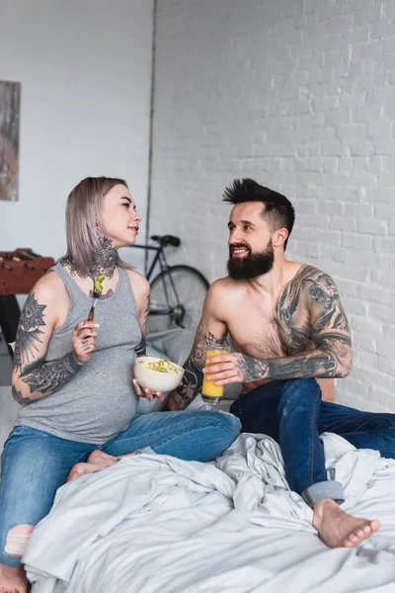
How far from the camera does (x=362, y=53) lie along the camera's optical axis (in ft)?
12.4

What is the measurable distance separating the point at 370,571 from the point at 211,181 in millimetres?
3950

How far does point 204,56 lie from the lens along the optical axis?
532 centimetres

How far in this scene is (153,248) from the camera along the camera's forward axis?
5.77 metres

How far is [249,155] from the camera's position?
4805mm

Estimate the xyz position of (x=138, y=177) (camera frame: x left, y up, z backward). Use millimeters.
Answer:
(472, 956, -6125)

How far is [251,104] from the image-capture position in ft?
15.7

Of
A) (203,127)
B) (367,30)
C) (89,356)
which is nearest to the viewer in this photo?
(89,356)

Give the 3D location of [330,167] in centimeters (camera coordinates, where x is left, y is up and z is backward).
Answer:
(-71, 68, -405)

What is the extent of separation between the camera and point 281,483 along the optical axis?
2014mm

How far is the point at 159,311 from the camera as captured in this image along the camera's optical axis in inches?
223

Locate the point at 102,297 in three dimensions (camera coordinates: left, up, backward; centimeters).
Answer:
(29, 0, -229)

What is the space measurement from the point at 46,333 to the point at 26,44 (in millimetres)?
3970

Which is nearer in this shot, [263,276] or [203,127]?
[263,276]

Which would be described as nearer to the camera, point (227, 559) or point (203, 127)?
point (227, 559)

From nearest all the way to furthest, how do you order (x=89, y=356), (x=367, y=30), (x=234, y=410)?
1. (x=89, y=356)
2. (x=234, y=410)
3. (x=367, y=30)

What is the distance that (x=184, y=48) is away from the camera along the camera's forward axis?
5.58 meters

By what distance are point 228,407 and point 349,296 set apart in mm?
1231

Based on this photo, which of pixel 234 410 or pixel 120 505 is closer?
pixel 120 505

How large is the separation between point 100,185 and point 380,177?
1.83 m

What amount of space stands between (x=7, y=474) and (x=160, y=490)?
17.0 inches

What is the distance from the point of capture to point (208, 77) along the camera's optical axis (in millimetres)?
5285

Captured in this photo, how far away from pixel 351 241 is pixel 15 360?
7.28 ft
